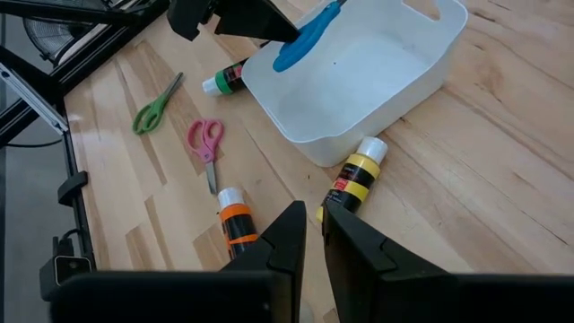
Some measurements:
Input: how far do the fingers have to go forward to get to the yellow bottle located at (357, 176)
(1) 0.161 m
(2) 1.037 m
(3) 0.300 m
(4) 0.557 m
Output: (1)
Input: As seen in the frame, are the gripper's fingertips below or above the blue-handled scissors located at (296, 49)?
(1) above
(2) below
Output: (2)
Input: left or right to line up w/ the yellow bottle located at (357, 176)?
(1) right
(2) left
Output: (1)
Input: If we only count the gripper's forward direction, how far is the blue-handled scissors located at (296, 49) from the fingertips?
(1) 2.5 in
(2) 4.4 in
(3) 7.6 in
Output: (3)
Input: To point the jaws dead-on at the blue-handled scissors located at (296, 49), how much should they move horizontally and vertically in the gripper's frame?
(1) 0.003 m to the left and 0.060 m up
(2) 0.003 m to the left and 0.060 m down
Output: (1)
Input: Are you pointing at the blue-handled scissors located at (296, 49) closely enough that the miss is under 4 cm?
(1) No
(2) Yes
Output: (1)
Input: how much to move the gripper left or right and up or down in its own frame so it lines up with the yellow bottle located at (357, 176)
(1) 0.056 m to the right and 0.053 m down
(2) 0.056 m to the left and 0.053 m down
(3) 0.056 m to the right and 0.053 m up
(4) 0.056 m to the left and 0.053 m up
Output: (1)
